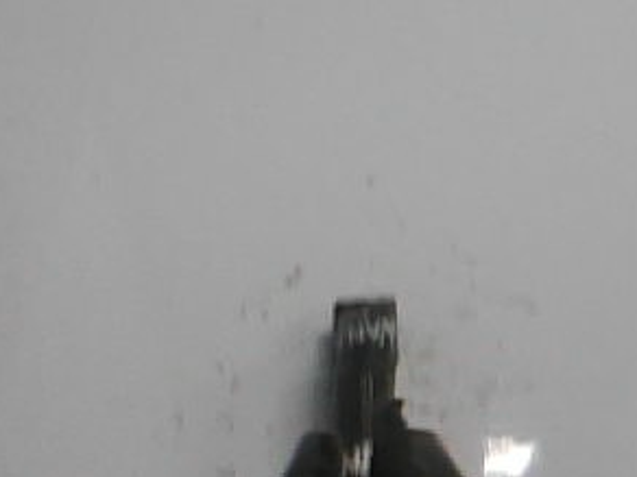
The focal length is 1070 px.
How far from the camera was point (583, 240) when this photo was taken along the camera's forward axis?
13.99 inches

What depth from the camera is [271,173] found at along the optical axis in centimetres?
36.9

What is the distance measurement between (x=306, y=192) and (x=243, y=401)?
0.074 metres

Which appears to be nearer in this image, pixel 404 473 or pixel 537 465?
pixel 404 473

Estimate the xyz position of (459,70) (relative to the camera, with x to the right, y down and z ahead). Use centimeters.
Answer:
(4.9, -5.9, 37.3)

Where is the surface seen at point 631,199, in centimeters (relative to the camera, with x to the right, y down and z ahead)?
(10.6, -1.3, 35.8)

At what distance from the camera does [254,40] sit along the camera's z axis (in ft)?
1.251

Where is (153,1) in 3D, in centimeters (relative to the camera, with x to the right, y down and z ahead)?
(-5.8, -8.4, 38.7)

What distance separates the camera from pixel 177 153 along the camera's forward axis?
1.222 feet

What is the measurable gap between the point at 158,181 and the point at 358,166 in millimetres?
69

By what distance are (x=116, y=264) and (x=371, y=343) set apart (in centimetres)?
9.3

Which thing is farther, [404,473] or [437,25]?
[437,25]

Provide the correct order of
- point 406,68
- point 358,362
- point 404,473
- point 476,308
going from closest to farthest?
point 404,473 → point 358,362 → point 476,308 → point 406,68

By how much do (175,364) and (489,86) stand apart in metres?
0.144

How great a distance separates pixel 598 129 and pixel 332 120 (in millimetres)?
92

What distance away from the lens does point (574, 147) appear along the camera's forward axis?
364 mm

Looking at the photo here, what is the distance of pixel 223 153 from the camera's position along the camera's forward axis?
1.219 feet

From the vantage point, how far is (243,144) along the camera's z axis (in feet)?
1.220

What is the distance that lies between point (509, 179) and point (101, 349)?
5.83 inches

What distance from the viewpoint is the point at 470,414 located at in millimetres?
343

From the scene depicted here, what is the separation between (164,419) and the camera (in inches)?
13.78

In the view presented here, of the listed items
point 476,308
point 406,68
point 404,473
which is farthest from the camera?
point 406,68

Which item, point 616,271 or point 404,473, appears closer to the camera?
point 404,473
